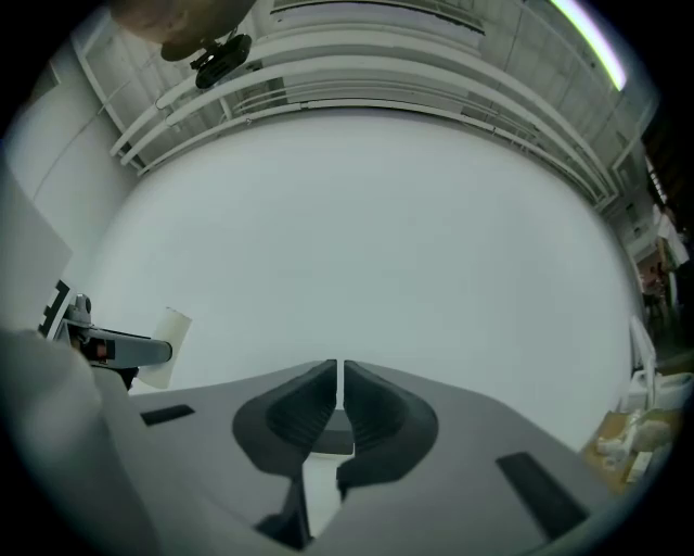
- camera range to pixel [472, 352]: 26.3 centimeters
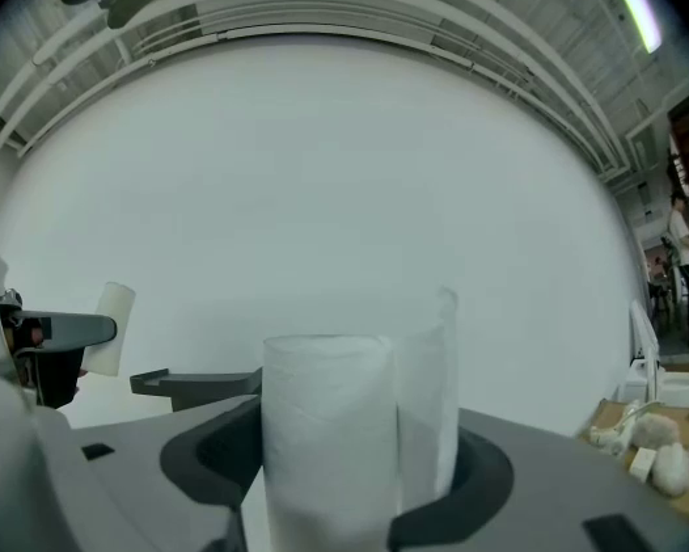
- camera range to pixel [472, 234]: 40.3 centimeters
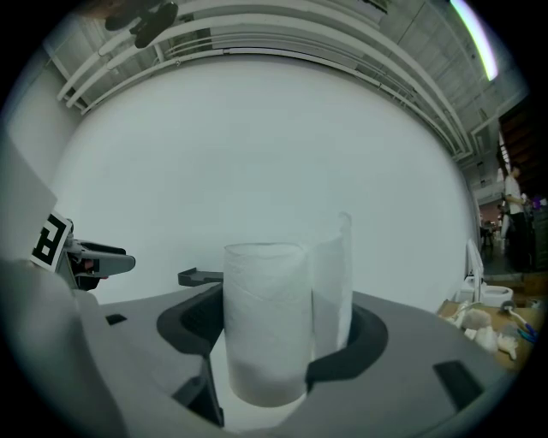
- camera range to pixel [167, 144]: 35.0 centimeters
